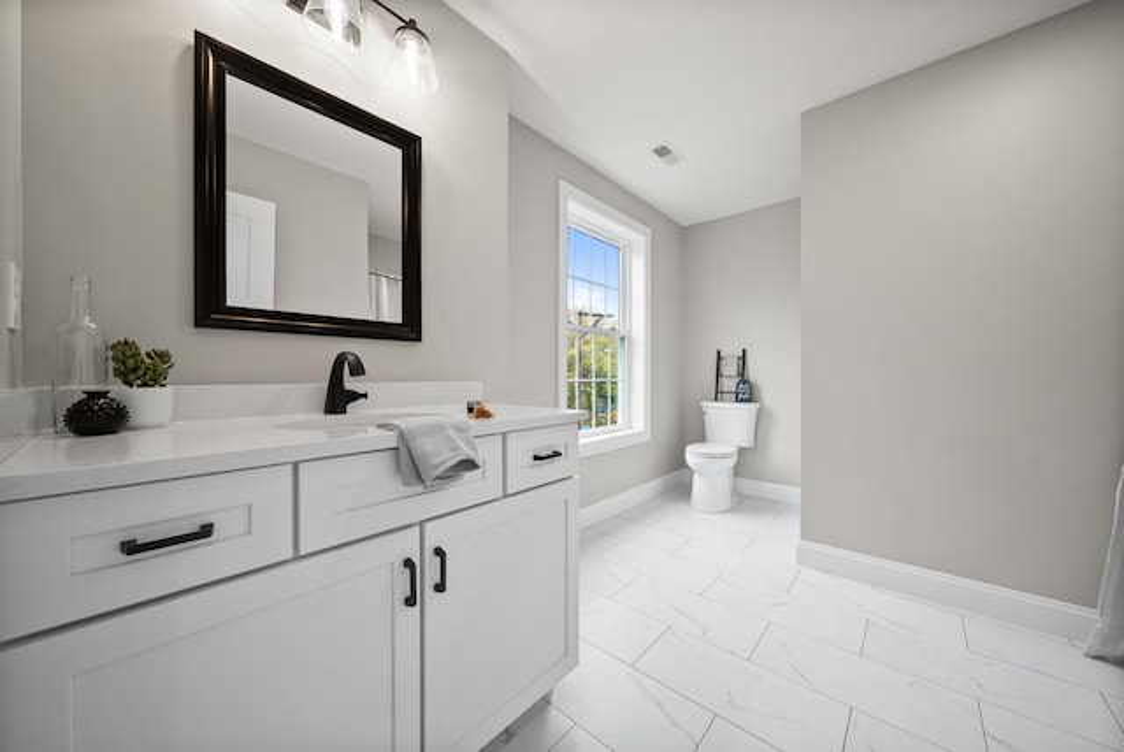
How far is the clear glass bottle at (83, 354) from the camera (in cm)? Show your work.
Edges: (85, 276), (57, 432)
Real span ≈ 34.9 cm
Span in the image = sqrt((85 - 57)^2 + (432 - 276)^2) = 158 px
Focal length ≈ 410 px
Distance from the camera = focal length * real span / span in the image = 410 * 34.9 / 158 = 90.6 cm
